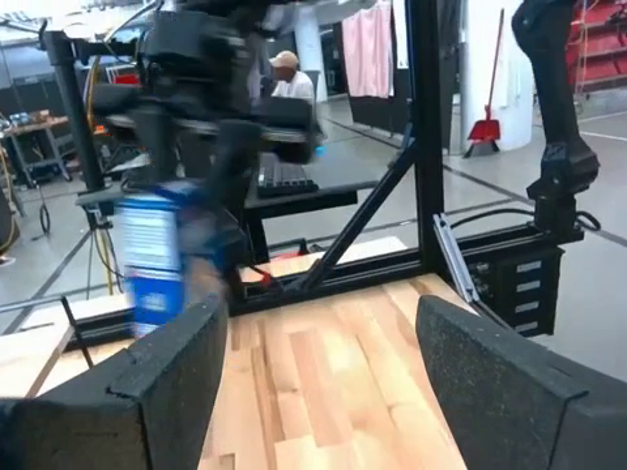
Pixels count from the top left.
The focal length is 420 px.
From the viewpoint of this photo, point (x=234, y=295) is 28 in away.
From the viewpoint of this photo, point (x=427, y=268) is 29 in away.
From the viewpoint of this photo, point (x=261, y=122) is 13 in away.
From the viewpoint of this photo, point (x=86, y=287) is 112 in away.
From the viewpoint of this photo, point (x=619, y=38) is 202 in away.
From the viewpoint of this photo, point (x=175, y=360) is 3 in away.
